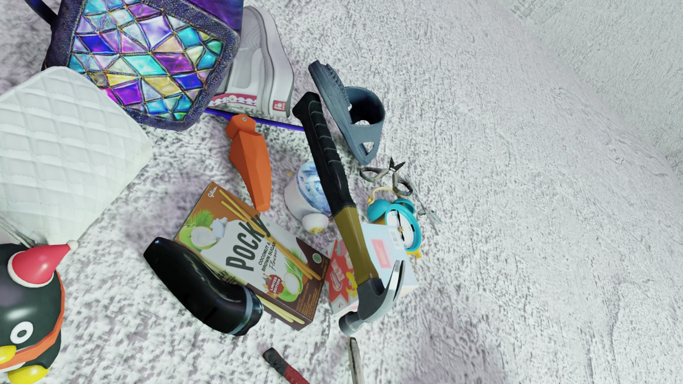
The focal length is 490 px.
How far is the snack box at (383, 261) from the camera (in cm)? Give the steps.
Opposite edges: (324, 285), (409, 258)
True span across the view ≈ 12.0 cm
Span in pixels = √((409 − 324)² + (285 − 258)²) = 89 px
Depth = focal length × true span ÷ span in pixels = 490 × 12.0 ÷ 89 = 66.1 cm
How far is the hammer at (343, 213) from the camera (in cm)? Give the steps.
Opposite edges: (306, 92), (357, 330)
True span across the view ≈ 31.5 cm
Span in pixels = √((357 − 306)² + (330 − 92)²) = 243 px
Depth = focal length × true span ÷ span in pixels = 490 × 31.5 ÷ 243 = 63.5 cm
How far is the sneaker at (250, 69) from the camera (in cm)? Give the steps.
Opposite edges: (250, 6), (250, 108)
True span across the view ≈ 16.0 cm
Span in pixels = 108 − 6 = 102 px
Depth = focal length × true span ÷ span in pixels = 490 × 16.0 ÷ 102 = 76.9 cm
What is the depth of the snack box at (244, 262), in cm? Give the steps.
Opposite edges: (189, 214), (319, 301)
True span across the view ≈ 19.1 cm
Span in pixels = √((319 − 189)² + (301 − 214)²) = 156 px
Depth = focal length × true span ÷ span in pixels = 490 × 19.1 ÷ 156 = 60.0 cm
